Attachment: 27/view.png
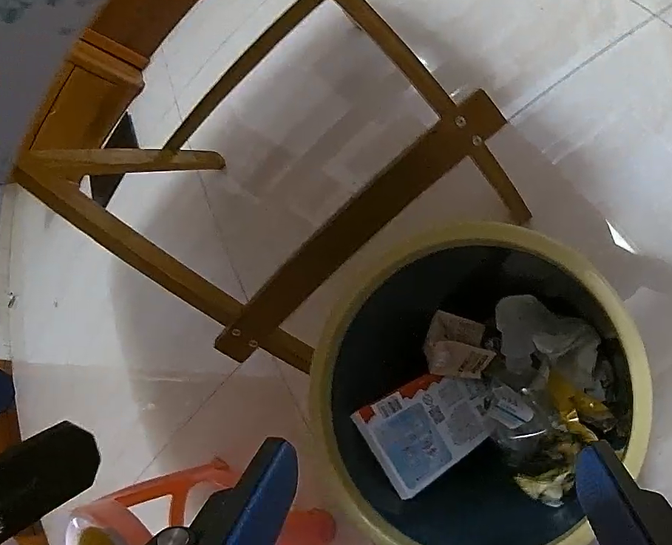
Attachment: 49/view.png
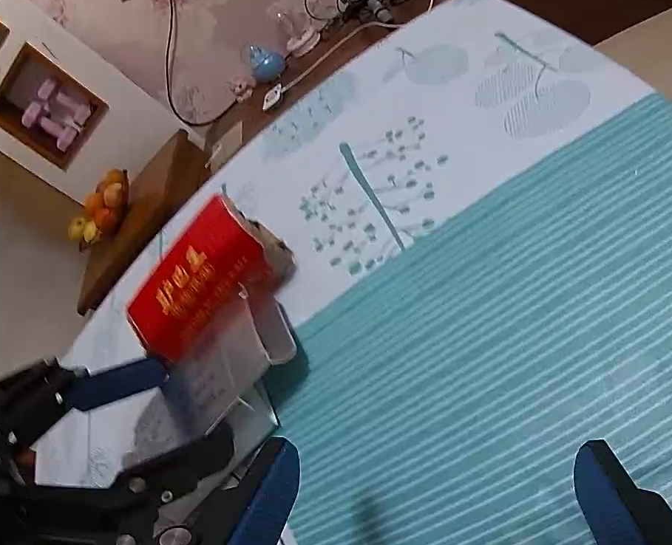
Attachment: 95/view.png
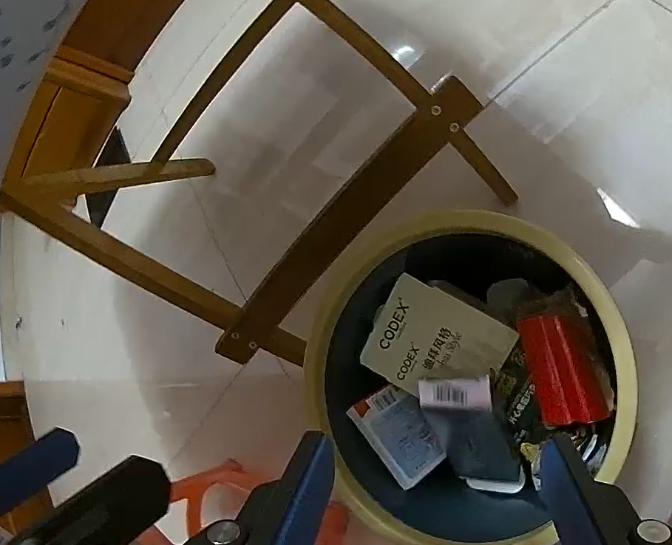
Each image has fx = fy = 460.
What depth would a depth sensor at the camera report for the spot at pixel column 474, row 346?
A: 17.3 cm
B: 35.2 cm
B
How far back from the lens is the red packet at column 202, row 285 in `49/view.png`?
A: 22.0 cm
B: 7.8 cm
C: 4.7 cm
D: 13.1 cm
A
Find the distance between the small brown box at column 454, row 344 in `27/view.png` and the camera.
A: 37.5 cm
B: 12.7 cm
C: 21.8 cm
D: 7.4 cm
A
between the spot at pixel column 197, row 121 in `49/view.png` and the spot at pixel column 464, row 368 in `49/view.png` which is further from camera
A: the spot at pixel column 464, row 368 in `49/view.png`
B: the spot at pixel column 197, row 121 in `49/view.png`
B
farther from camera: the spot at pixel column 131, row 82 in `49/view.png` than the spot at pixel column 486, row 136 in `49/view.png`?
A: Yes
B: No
A
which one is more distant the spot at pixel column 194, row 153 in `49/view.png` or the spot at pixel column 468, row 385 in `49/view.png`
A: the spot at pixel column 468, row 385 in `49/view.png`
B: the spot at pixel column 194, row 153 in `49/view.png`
B
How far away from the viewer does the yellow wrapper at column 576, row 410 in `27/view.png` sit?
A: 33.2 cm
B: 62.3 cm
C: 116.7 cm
A
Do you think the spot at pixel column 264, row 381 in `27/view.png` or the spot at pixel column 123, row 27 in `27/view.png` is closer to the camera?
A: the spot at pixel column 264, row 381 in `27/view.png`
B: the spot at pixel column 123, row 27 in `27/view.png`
A
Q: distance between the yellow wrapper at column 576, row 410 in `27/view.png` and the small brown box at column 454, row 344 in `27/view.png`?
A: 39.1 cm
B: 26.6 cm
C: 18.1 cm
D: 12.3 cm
D
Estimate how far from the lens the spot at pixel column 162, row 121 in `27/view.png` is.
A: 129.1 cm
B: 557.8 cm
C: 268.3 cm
A
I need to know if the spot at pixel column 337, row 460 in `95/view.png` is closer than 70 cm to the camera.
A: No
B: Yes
B
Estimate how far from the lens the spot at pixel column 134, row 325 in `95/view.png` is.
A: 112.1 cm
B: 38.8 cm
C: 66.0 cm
A
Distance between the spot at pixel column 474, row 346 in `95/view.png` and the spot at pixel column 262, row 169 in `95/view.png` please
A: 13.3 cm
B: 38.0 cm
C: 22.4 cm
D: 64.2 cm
D
